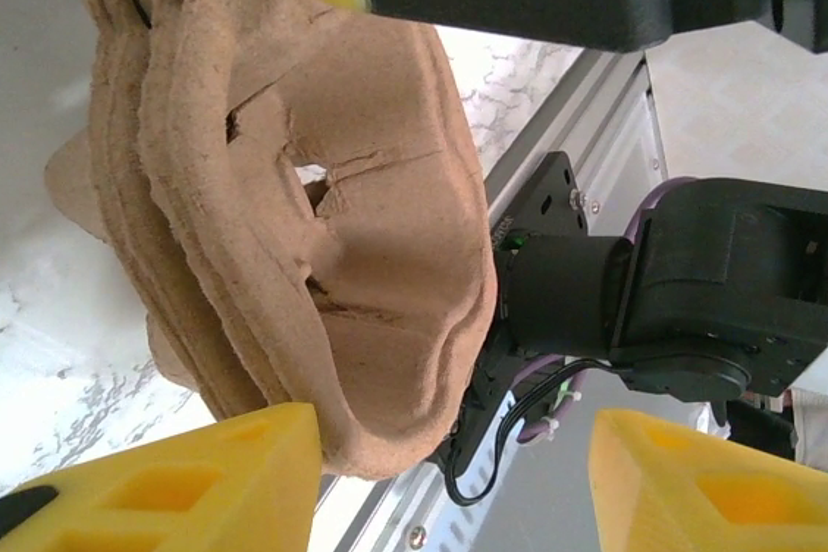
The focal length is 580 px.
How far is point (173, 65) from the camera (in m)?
0.079
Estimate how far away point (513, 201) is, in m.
0.325
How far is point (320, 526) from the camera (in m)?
0.214
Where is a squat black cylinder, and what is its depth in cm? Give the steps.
Location: (563, 281)
Endpoints: (558, 353), (565, 236)
Size in pixels = sqrt((565 - 558)**2 + (353 - 236)**2) = 117 px
Real size ~ 5.8 cm
Distance = focal length * real size / size in pixels = 580 * 5.8 / 117 = 28.8 cm
